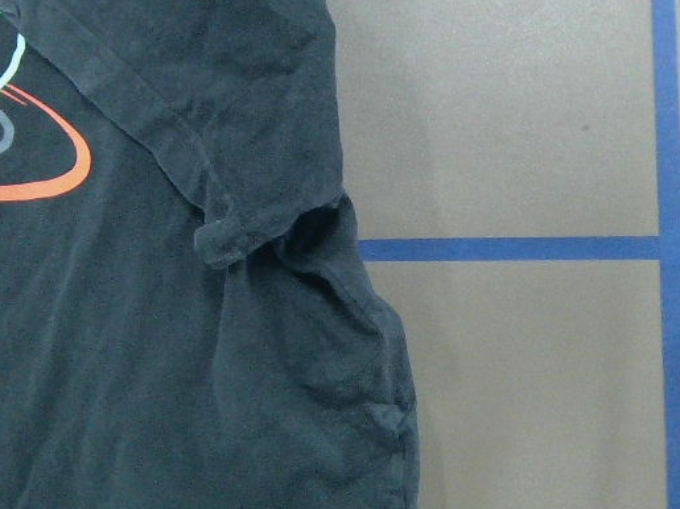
How distant is the spot at column 461, row 476 from the spot at column 476, row 416 in centimetres?
2.6 centimetres.
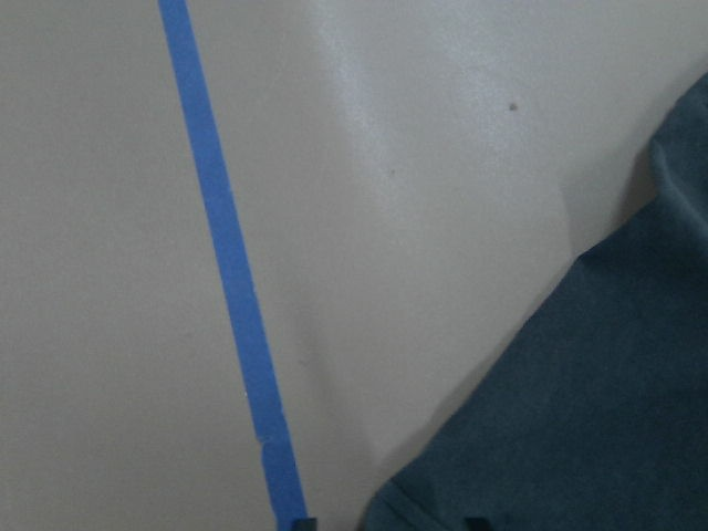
How distant is the spot at column 601, row 360 from the spot at column 391, row 300 in centimetres?
7.9 centimetres.
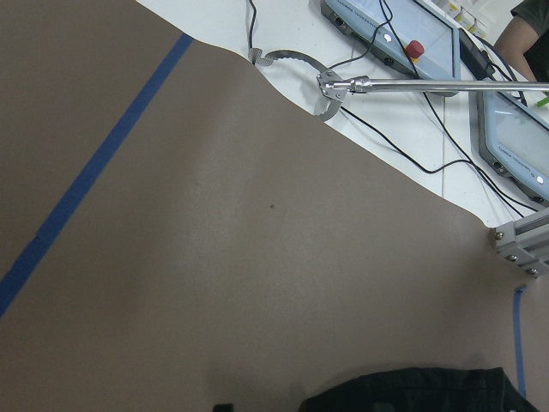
How distant is the spot at column 172, row 90 from the spot at column 81, row 112 in centimetres?
7.2 centimetres.
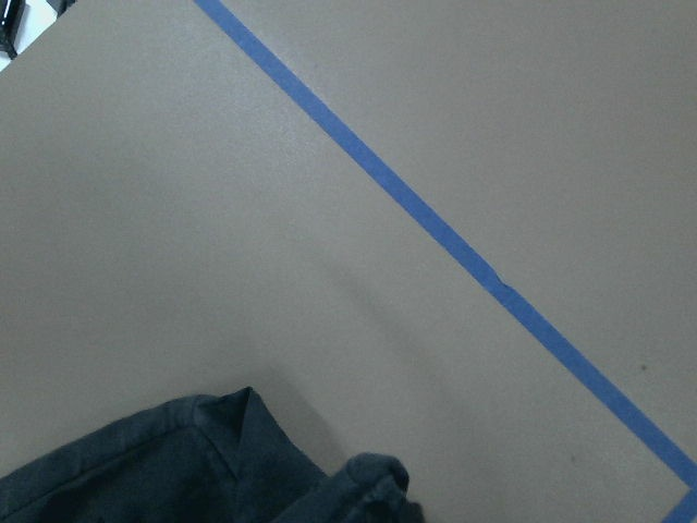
How distant is the spot at column 310, row 385 from the spot at column 8, row 376 in centimetres?
15.1 centimetres.
